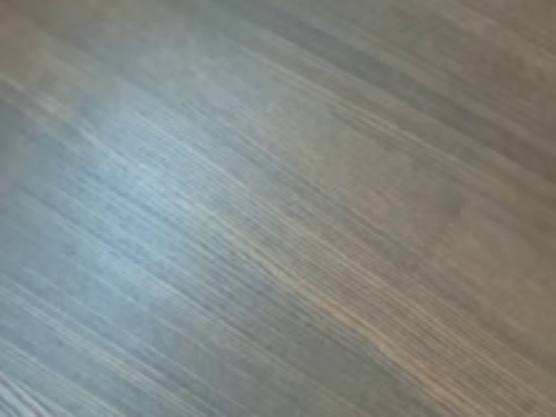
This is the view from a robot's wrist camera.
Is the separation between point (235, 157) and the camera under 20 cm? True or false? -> False.
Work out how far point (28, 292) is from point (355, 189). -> I get 18.6 cm.
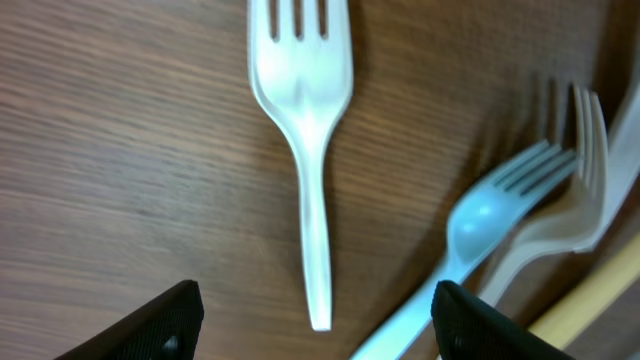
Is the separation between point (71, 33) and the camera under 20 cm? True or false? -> True.
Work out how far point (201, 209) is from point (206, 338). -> I get 8.7 cm.
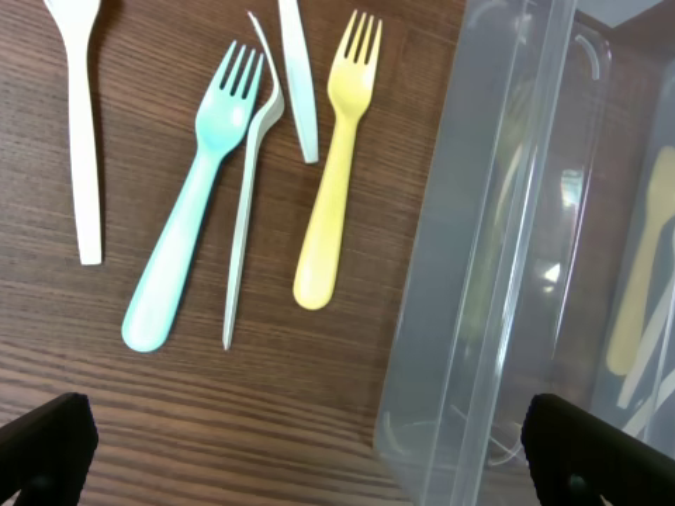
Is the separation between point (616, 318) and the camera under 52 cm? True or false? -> True.
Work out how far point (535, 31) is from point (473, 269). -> I get 17.2 cm.
